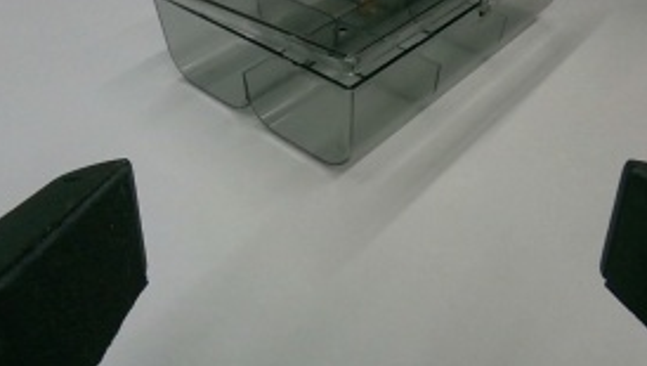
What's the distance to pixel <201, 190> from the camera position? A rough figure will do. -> 0.21 m
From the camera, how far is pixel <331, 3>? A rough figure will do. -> 0.32 m
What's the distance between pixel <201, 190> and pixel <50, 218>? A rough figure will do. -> 0.14 m
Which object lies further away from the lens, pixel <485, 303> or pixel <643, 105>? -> Pixel <643, 105>
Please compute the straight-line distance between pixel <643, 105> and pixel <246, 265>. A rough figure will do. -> 0.20 m
